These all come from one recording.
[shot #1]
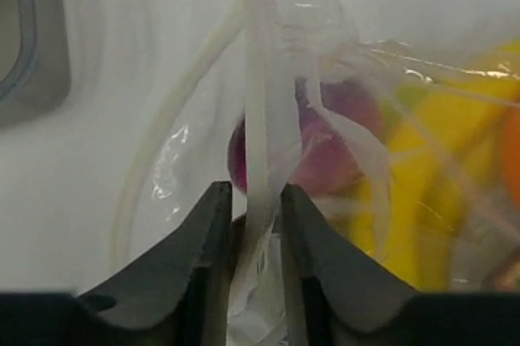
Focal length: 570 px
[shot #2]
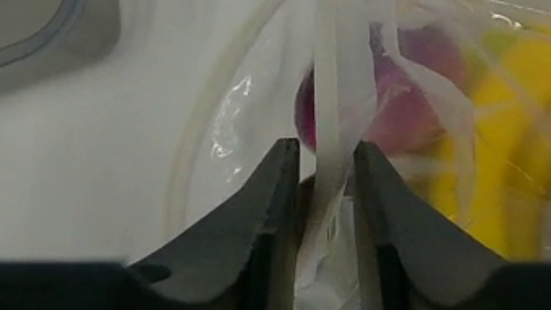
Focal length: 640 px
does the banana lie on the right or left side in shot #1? right
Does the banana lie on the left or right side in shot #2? right
